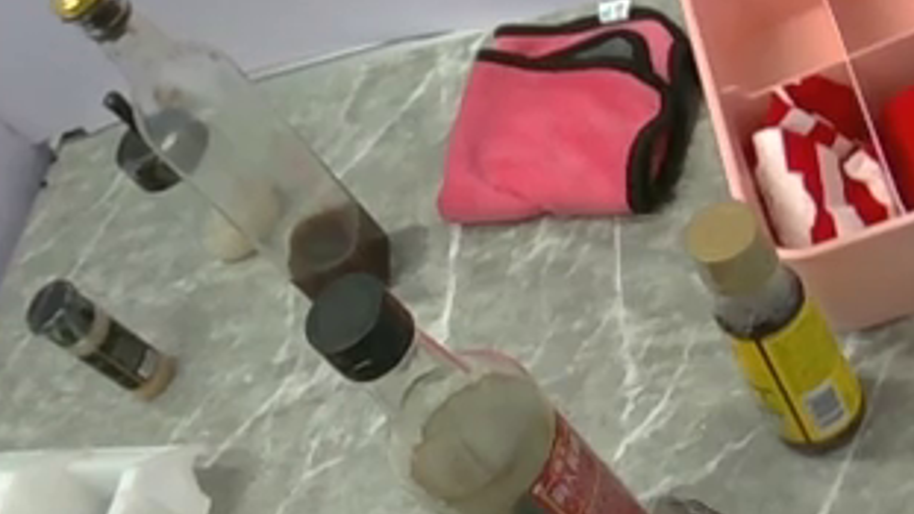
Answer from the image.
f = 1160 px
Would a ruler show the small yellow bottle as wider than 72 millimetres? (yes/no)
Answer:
No
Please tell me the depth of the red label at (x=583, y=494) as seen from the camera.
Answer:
The red label at (x=583, y=494) sits about 450 millimetres away.
